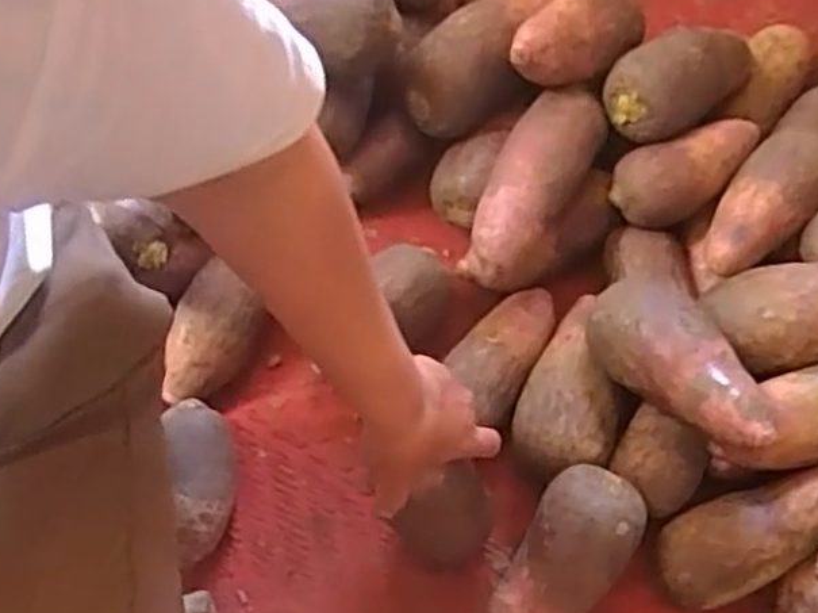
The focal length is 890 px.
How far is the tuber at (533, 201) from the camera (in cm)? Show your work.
Opposite edges: (580, 89), (482, 287)
True size ~ 18.6 cm
Size in pixels = sqrt((580 - 482)**2 + (287 - 89)**2) = 221 px
Depth = focal length * true size / size in pixels = 890 * 18.6 / 221 = 74.9 cm
